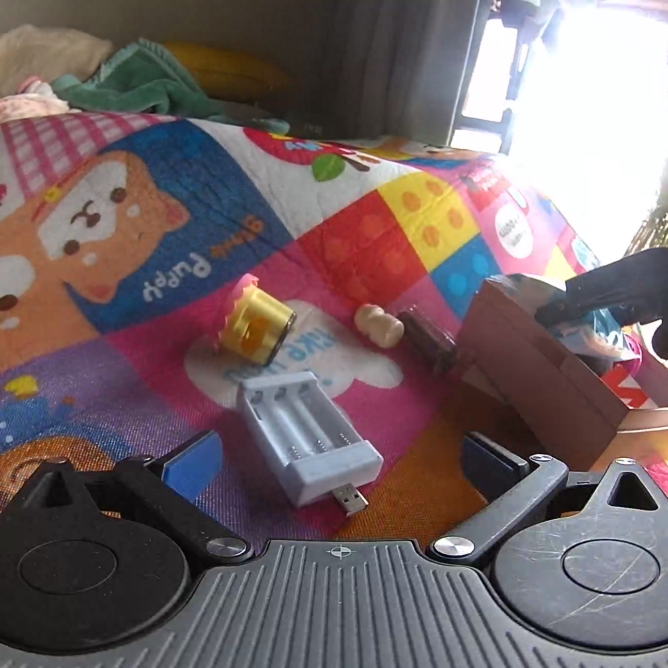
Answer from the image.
Input: Would turning the camera to the right make the open pinkish cardboard box located at <545, 372> drift toward the edge of the frame?
Output: no
Input: Tapping the dark brown wrapped bar on its right side as the camera sees it: will that move the dark brown wrapped bar away from the pale grey USB battery charger?
Output: no
Input: Moving from the pale grey USB battery charger to the dark brown wrapped bar, does the horizontal pixel coordinate increase?
Output: yes
Input: If told to leave out the narrower object, which of the pale grey USB battery charger or the small cream toy bottle located at <380, 325> would you keep?
Output: the pale grey USB battery charger
Input: Splitting the image down the middle, would the left piece hold less or more of the open pinkish cardboard box located at <545, 372> than the right piece?
Output: less
Input: Would a photo of the small cream toy bottle located at <380, 325> taken from the same distance as one of the pale grey USB battery charger show it larger?
Output: no
